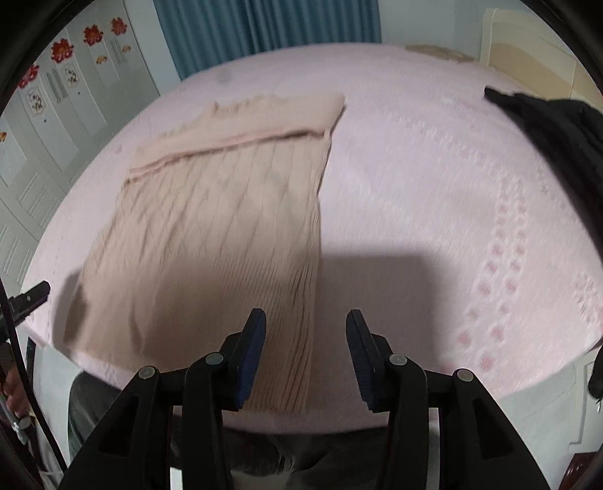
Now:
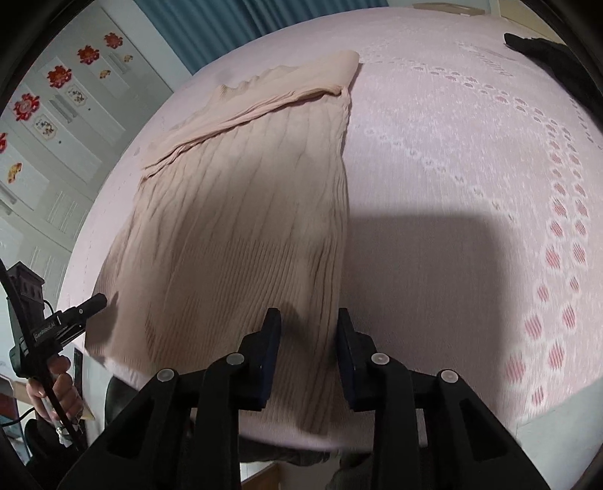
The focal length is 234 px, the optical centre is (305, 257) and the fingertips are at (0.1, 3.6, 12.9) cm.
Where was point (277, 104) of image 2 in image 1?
[265, 136]
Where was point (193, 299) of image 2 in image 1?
[184, 301]
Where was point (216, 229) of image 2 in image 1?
[206, 242]
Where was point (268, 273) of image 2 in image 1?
[253, 286]
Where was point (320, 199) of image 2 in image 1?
[300, 230]
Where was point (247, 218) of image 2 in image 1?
[235, 236]
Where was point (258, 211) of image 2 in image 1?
[245, 232]
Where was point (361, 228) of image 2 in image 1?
[329, 258]
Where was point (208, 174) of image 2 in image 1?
[197, 190]
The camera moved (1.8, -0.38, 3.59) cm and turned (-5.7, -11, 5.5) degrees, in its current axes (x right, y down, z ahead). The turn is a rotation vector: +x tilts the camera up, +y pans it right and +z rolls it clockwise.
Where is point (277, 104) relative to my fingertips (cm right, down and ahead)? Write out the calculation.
Same point in image 1: (265, 136)
Lens distortion: large, but it has little effect on this depth
Without the rotation = (265, 136) rotated by (5.7, 11, -5.5) degrees = (296, 110)
Shift in x = 296 − 277 = 19 px
Pixels from centre = 296 − 305 = -9 px
Depth = (focal length × move right − pixels from centre × move ahead) / shift = (234 × 1.8 − (-9) × 3.59) / 19 = (421.2 − (-32.31)) / 19 = 453.51 / 19 = 23.9 cm
Right of the camera ≈ -3.5 cm
Down from the camera ≈ -18.6 cm
From the fingertips = (right, down, depth) − fingertips = (-3.5, -18.6, 23.9) − (0.1, 3.6, 12.9) = (-3.6, -22.2, 11.0) cm
Between the fingers? no
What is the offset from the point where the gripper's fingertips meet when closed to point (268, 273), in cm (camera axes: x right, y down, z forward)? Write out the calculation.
Same point in image 1: (253, 286)
Lens distortion: small
Without the rotation = (253, 286) rotated by (5.7, 11, -5.5) degrees = (301, 265)
Shift in x = 301 − 268 = 33 px
Pixels from centre = 301 − 305 = -4 px
Depth = (focal length × move right − pixels from centre × move ahead) / shift = (234 × 1.8 − (-4) × 3.59) / 33 = (421.2 − (-14.36)) / 33 = 435.56 / 33 = 13.2 cm
Right of the camera = (x − centre x) × depth / focal length = (268 − 305) × 13.2 / 234 = -2.1 cm
Down from the camera = (y − centre y) × depth / focal length = (273 − 257) × 13.2 / 234 = 0.9 cm
From the fingertips = (right, down, depth) − fingertips = (-2.1, 0.9, 13.2) − (0.1, 3.6, 12.9) = (-2.2, -2.7, 0.3) cm
Between the fingers? no
